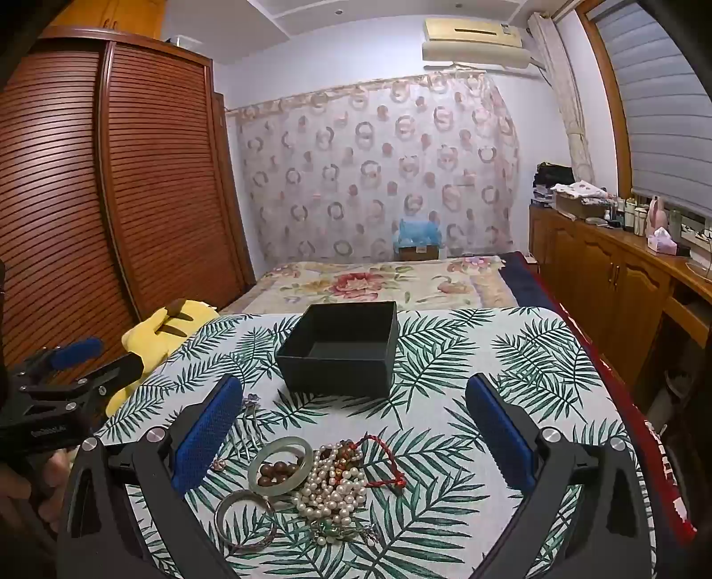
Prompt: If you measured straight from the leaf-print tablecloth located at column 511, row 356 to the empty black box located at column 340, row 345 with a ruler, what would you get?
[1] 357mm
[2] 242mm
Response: [2] 242mm

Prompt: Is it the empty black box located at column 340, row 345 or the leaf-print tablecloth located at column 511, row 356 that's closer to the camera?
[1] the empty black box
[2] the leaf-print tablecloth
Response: [2] the leaf-print tablecloth

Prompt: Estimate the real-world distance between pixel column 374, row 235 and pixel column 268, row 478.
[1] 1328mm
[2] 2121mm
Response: [2] 2121mm

